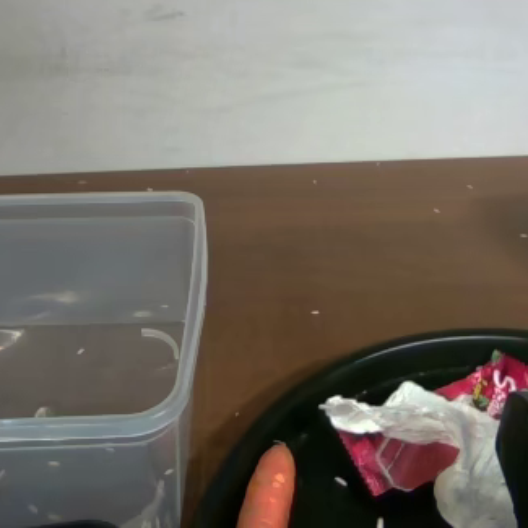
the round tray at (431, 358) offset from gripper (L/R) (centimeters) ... right by 11.5
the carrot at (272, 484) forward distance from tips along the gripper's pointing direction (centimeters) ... 9.8
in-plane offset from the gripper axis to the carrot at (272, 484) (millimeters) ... right by 12; down by 139
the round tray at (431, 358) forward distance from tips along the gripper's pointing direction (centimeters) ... 19.1
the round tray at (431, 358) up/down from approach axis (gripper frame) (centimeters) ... down by 14.0
